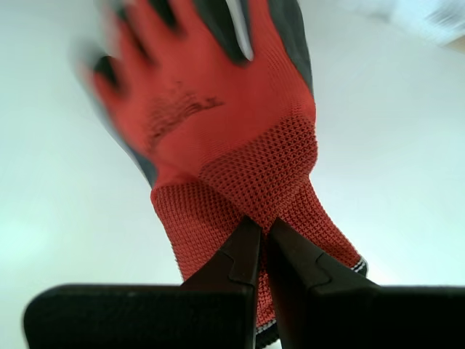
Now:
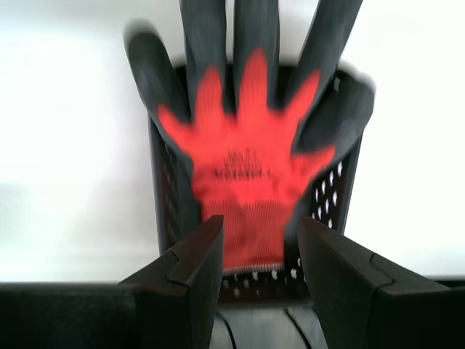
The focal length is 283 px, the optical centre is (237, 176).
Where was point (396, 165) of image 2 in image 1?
out of view
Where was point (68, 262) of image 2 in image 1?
out of view
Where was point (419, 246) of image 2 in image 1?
out of view
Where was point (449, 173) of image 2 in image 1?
out of view
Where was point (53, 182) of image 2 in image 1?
out of view
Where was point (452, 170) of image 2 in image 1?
out of view
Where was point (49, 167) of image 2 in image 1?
out of view
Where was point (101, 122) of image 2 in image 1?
out of view
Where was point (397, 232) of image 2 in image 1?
out of view
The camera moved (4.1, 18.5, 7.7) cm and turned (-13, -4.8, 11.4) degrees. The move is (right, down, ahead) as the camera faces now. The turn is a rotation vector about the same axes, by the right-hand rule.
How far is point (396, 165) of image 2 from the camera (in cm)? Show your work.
In image 1: out of view, so can't triangulate
Estimated depth ≈ 25.5 cm
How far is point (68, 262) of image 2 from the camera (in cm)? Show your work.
In image 1: out of view, so can't triangulate
Estimated depth ≈ 25.8 cm
